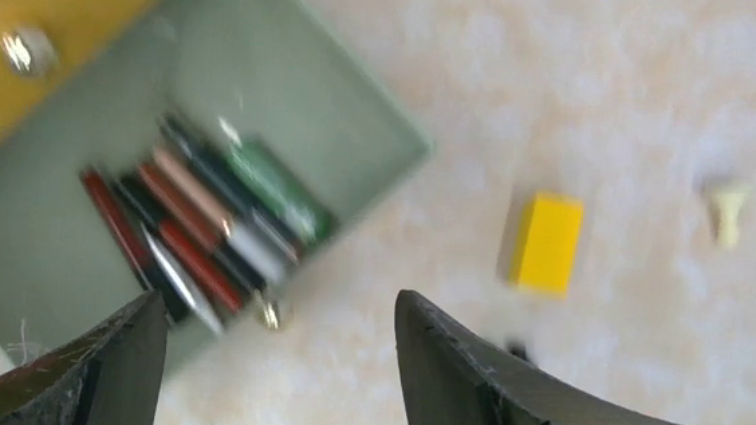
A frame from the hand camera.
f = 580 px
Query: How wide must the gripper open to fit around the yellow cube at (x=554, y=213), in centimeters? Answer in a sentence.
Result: To fit around the yellow cube at (x=554, y=213), the fingers should spread 2.9 cm.
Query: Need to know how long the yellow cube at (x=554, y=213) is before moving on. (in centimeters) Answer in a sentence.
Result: The estimate for the length of the yellow cube at (x=554, y=213) is 5.0 cm.
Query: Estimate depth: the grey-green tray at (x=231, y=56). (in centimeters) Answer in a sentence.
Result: Seen from the camera, the grey-green tray at (x=231, y=56) lies at a depth of 32.6 cm.
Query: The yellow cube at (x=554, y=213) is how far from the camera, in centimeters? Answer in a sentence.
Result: The camera is separated from the yellow cube at (x=554, y=213) by 30.1 cm.
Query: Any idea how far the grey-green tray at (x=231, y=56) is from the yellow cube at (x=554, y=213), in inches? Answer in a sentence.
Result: A string stretched from the grey-green tray at (x=231, y=56) to the yellow cube at (x=554, y=213) would measure 7.6 in.
